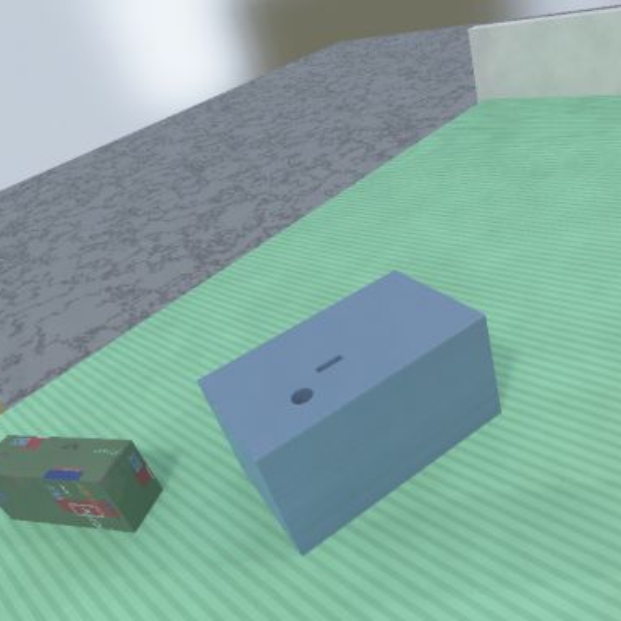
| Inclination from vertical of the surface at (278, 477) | 0 deg |
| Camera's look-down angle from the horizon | 30 deg |
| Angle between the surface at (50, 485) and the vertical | 2 deg |
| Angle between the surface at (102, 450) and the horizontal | 0 deg |
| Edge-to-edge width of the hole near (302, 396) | 1.2 cm |
